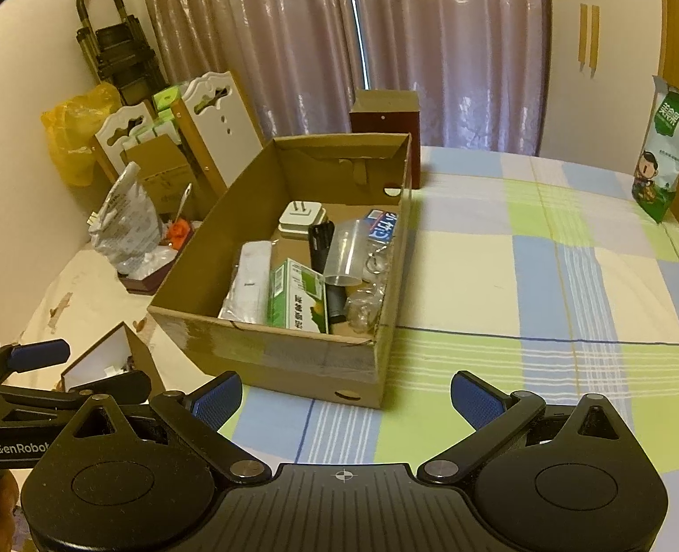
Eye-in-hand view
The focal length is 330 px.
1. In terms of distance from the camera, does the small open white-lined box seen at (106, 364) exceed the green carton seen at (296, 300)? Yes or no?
yes
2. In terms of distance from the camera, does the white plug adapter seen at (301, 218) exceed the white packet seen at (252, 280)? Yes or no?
yes
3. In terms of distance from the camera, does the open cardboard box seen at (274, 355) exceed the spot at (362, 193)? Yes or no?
no
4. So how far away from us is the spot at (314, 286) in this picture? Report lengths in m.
0.374 meters
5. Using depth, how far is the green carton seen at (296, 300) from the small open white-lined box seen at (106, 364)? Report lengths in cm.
66.6 centimeters
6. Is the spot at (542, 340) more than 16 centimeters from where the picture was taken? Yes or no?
yes
